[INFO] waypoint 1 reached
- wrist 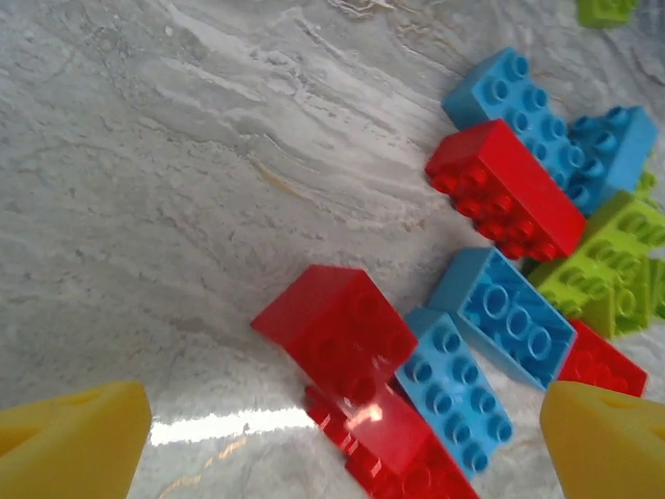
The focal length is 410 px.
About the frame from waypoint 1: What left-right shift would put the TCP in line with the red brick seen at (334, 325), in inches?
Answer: Left 0.1 inches
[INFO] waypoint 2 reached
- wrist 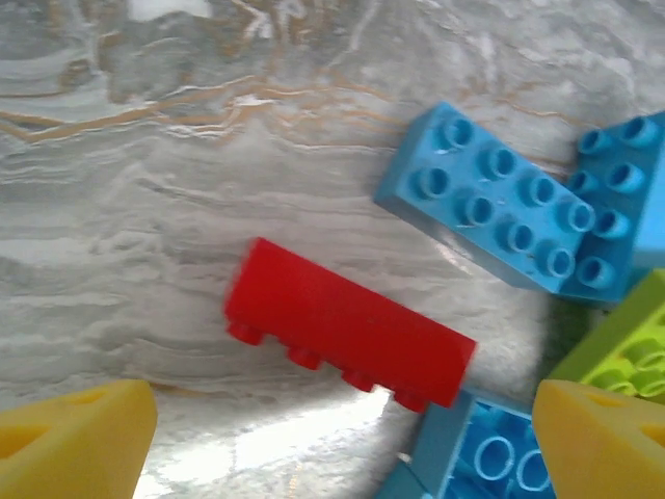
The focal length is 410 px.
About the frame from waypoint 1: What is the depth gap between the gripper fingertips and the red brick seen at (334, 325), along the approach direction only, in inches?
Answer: 1.0 inches
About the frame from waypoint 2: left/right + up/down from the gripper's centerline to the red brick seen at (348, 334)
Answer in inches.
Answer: Right 0.0 inches, up 0.4 inches
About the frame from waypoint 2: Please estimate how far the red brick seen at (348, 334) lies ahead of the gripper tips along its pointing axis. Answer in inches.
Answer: 0.4 inches
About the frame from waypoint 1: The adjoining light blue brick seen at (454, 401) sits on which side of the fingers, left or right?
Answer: Right
